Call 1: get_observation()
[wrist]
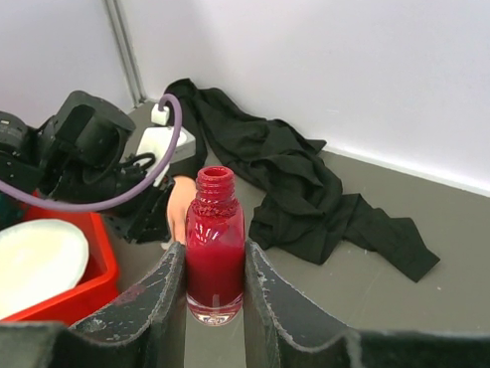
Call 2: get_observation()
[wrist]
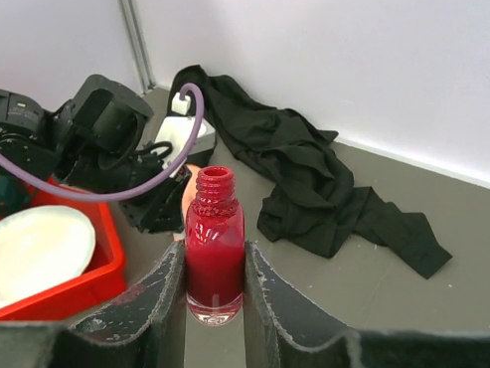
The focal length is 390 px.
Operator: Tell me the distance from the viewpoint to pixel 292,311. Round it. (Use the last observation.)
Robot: I'd say 0.08 m.
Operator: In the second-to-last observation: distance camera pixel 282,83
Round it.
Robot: It's 0.82 m away.
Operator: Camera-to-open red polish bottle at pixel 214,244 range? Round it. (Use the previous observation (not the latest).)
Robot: Its depth is about 0.12 m.
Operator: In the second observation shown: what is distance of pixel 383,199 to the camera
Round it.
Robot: I'd say 0.67 m.
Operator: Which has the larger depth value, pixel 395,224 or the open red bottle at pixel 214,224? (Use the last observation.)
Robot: Pixel 395,224.
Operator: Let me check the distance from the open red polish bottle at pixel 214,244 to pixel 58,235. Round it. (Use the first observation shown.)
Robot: It comes to 0.60 m.
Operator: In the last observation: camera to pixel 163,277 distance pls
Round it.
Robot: 0.11 m.
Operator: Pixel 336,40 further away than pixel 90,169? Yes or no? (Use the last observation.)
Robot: Yes.
